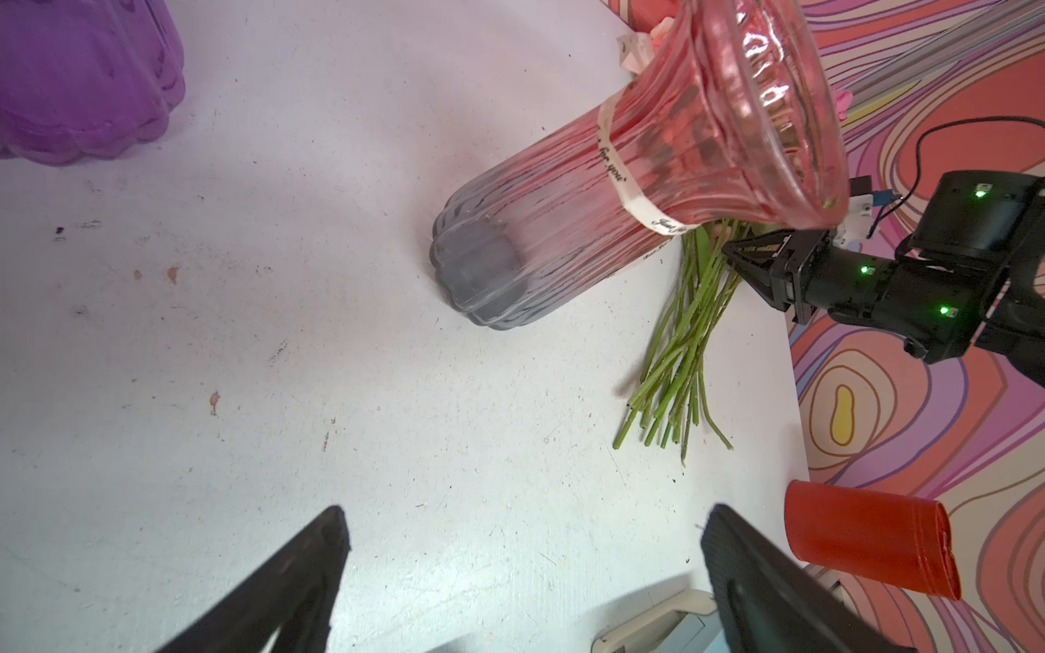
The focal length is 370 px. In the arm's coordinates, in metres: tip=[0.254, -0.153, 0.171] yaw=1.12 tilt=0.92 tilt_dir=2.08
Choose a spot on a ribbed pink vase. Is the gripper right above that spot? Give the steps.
Ribbed pink vase: at (724, 134)
Where the gripper would land: (360, 468)
Gap right in the picture ≈ 0.040 m
Gap up in the picture ≈ 0.101 m
Picture right, in the arm's axes = (cos(yaw), sin(yaw)) = (cos(1.12), sin(1.12)) = (0.436, 0.900)
Picture up, in the arm's axes = (-sin(yaw), cos(yaw)) = (-0.900, 0.436)
Move = gap right * picture right + gap up * picture up = 0.040 * (0.436, 0.900) + 0.101 * (-0.900, 0.436) = (-0.073, 0.080) m
Target = tip + move = (0.254, -0.153) + (-0.073, 0.080) = (0.181, -0.073) m
Distance to move = sqrt((-0.073)^2 + 0.080^2) = 0.108 m
Lined up (within 0.02 m)? 0.108 >= 0.02, so no
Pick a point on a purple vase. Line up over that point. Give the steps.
Purple vase: at (92, 57)
Where the gripper would land: (360, 468)
Gap right in the picture ≈ -0.127 m
Gap up in the picture ≈ 0.156 m
Picture right, in the arm's axes = (cos(yaw), sin(yaw)) = (cos(1.12), sin(1.12)) = (0.436, 0.900)
Picture up, in the arm's axes = (-sin(yaw), cos(yaw)) = (-0.900, 0.436)
Move = gap right * picture right + gap up * picture up = -0.127 * (0.436, 0.900) + 0.156 * (-0.900, 0.436) = (-0.196, -0.046) m
Target = tip + move = (0.254, -0.153) + (-0.196, -0.046) = (0.058, -0.199) m
Distance to move = sqrt((-0.196)^2 + (-0.046)^2) = 0.201 m
Lined up to begin with (within 0.02 m)? 0.201 >= 0.02, so no
